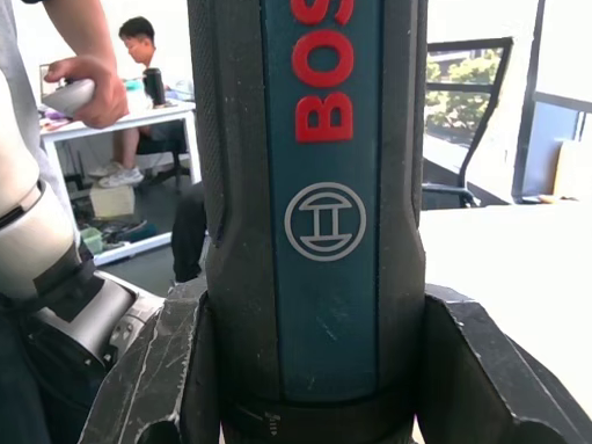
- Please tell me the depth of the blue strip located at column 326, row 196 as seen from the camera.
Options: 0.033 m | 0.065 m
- 0.065 m
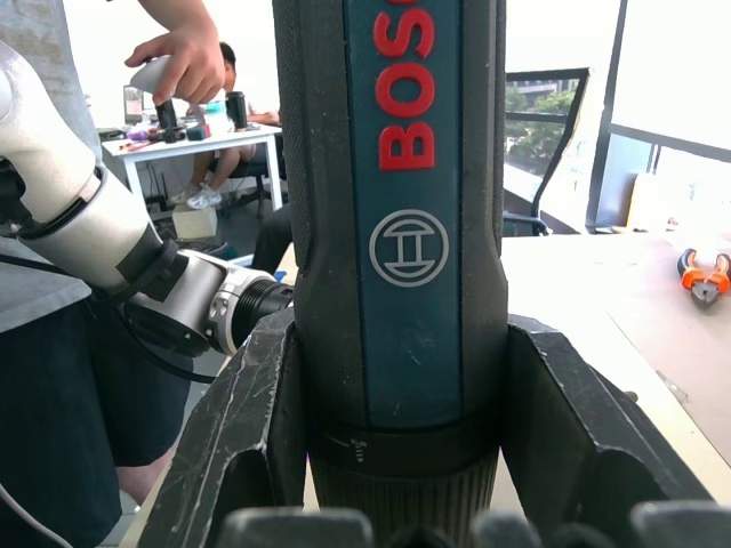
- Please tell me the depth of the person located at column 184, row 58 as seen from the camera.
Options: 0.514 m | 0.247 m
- 0.514 m
